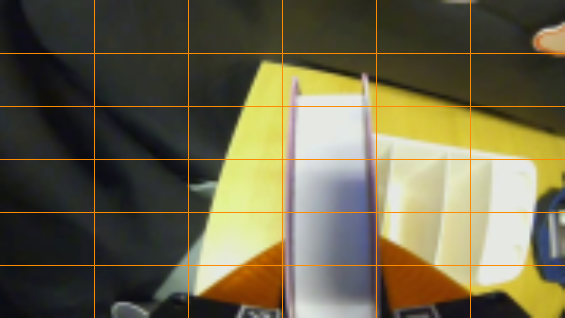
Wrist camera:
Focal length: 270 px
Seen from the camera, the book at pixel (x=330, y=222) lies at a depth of 10.9 cm.
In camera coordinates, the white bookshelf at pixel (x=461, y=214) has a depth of 35.2 cm.
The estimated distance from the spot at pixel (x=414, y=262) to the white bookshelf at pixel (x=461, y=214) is 33.8 cm.
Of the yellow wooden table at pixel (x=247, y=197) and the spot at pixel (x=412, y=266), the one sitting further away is the yellow wooden table at pixel (x=247, y=197).
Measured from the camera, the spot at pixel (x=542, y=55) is 24.6 cm away.
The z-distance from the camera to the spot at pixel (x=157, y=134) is 57.2 cm.
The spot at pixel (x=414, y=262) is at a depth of 10.4 cm.
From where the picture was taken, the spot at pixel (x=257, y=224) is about 42.4 cm away.
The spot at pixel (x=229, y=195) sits 43.8 cm from the camera.
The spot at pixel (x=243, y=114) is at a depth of 48.9 cm.
